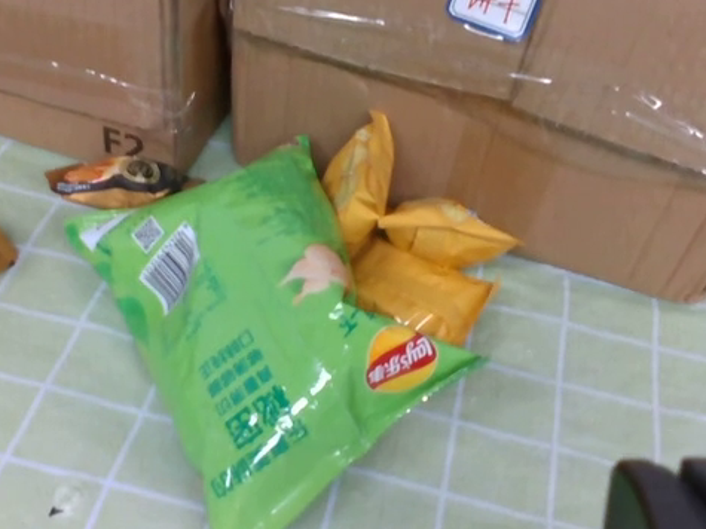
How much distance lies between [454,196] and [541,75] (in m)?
0.097

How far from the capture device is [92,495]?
386 mm

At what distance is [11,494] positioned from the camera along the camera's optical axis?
0.382m

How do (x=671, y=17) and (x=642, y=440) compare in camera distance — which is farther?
(x=642, y=440)

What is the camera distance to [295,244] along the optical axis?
39.8cm

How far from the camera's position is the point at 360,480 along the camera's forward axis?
0.410m

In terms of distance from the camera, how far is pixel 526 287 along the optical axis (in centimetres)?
50.7

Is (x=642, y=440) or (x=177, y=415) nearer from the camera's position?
(x=177, y=415)

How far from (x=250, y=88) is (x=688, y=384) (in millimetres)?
278

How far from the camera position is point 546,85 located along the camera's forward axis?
0.427 meters

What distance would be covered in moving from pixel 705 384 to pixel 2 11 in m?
0.411

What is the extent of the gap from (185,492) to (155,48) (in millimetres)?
218

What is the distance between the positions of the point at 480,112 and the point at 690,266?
0.466ft

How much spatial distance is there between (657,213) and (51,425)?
0.314m

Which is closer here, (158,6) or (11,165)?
(158,6)

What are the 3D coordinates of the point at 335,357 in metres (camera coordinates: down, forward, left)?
(0.038, 0.368, 0.007)

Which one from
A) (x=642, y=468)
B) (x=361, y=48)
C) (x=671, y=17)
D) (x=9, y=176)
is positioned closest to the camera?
(x=642, y=468)

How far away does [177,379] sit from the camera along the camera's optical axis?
39.3cm

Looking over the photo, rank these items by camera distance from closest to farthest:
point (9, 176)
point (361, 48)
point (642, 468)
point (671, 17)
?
1. point (642, 468)
2. point (671, 17)
3. point (361, 48)
4. point (9, 176)

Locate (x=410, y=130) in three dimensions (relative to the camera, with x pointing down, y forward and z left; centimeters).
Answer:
(-7.1, 47.6, -3.0)

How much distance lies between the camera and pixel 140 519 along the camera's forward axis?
38.2cm

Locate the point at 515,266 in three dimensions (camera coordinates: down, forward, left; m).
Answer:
(0.001, 0.516, -0.092)

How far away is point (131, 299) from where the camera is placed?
0.434 metres
